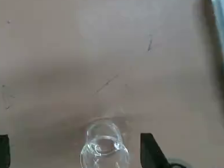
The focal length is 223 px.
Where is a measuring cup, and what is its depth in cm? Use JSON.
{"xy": [104, 156], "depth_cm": 28.6}
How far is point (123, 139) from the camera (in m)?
0.285
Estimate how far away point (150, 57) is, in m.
0.277
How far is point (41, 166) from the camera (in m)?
0.291
